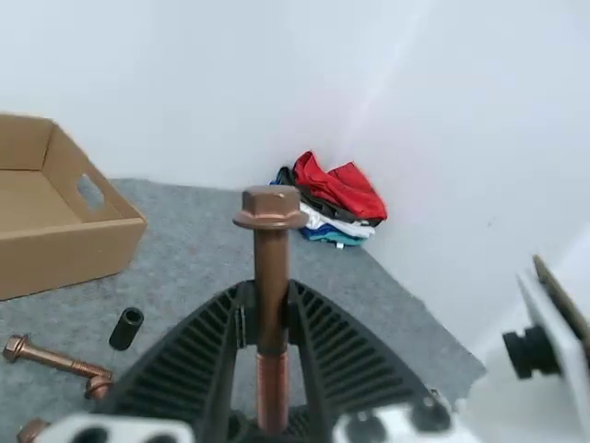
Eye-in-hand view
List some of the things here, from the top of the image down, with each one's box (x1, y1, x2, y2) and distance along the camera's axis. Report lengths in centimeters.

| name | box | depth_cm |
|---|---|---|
| brown cardboard box | [0, 114, 146, 300] | 43.8 |
| red cloth | [293, 151, 387, 220] | 79.7 |
| black cloth | [276, 166, 382, 227] | 71.8 |
| white cloth | [300, 202, 375, 238] | 69.8 |
| blue cloth | [300, 223, 365, 245] | 72.9 |
| black cylinder | [109, 307, 144, 351] | 34.1 |

